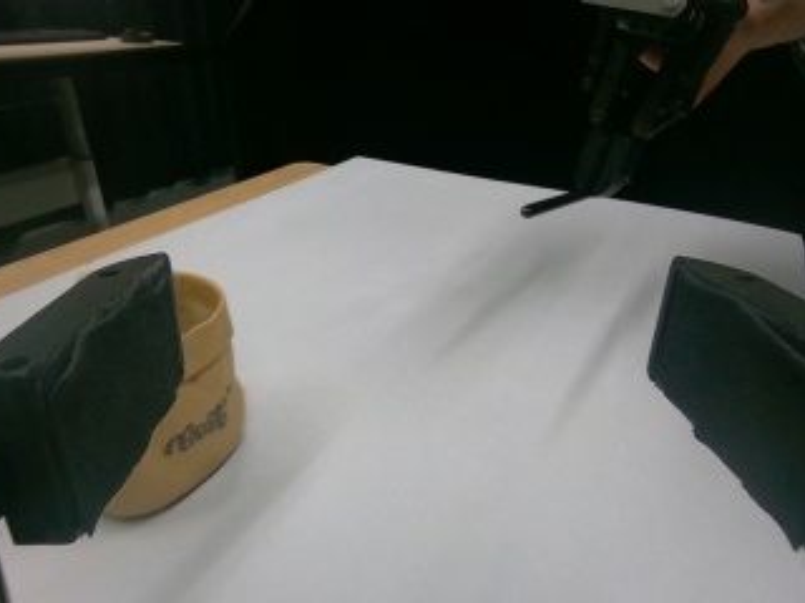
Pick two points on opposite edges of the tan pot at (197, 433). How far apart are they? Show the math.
Real span ≈ 9.1 cm
Edge pixels: (164, 505), (225, 297)
Span in pixels = √((225 − 164)² + (505 − 297)²) = 217 px
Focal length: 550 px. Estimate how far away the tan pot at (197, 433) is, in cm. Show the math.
Depth = focal length × real span ÷ span in pixels = 550 × 9.1 ÷ 217 = 23.1 cm
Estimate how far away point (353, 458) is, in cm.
26.3
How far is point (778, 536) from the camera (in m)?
0.225
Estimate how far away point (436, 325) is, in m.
0.370
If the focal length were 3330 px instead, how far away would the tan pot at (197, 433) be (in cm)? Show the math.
Depth = focal length × real span ÷ span in pixels = 3330 × 9.1 ÷ 217 = 139.6 cm
